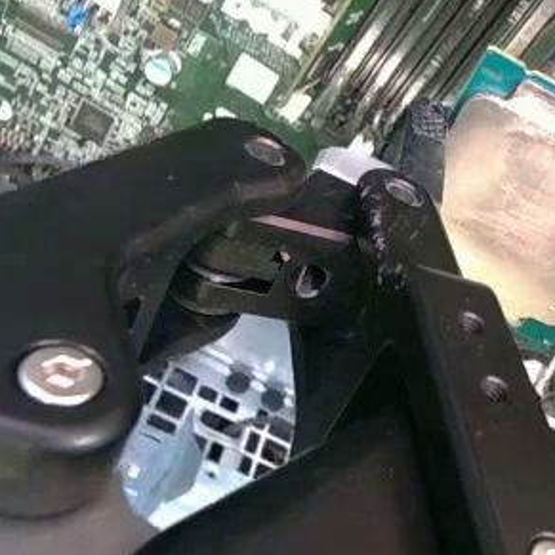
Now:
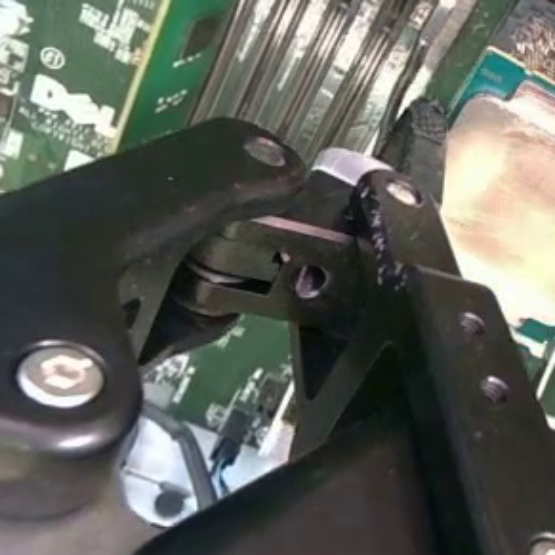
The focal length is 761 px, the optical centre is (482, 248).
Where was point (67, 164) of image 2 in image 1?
[237, 66]
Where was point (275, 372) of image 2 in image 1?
hidden
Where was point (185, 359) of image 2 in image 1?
hidden
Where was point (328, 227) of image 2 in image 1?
on the gripper
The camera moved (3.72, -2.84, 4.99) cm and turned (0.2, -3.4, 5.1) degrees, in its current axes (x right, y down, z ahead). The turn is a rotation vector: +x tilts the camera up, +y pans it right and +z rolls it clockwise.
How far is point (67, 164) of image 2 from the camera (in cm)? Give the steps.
In image 1: (237, 66)
Lens distortion: small
Without the rotation = (237, 66) rotated by (-0.2, 3.4, -5.1) degrees = (271, 92)
Shift in x = 271 - 67 = 204 px
Pixels from centre = 271 - 482 = -211 px
Depth = (focal length · move right - pixels from centre · move ahead) / shift = (761 · 3.72 - (-211) · 4.99) / 204 = (2830.92 - (-1052.89)) / 204 = 3883.81 / 204 = 19.0 cm
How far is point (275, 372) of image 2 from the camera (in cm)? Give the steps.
In image 1: hidden, so can't triangulate
Estimated depth ≈ 22.9 cm
